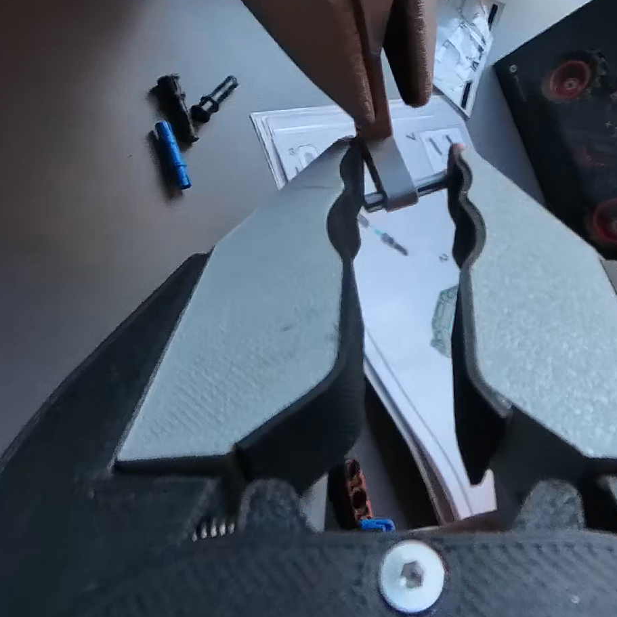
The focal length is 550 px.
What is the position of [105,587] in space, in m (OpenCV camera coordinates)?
(-0.017, 0.023, 0.059)

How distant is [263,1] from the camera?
103 mm

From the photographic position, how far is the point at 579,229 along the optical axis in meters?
0.296

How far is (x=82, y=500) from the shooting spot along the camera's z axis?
0.070 meters

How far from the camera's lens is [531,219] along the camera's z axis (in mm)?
97

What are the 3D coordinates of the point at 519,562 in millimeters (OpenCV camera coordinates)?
(20, 23, 54)

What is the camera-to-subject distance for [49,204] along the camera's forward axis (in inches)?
6.77

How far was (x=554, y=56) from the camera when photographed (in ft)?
0.895

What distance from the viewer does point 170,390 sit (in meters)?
0.079

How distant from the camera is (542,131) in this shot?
29.4 cm

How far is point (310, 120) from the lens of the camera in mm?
226
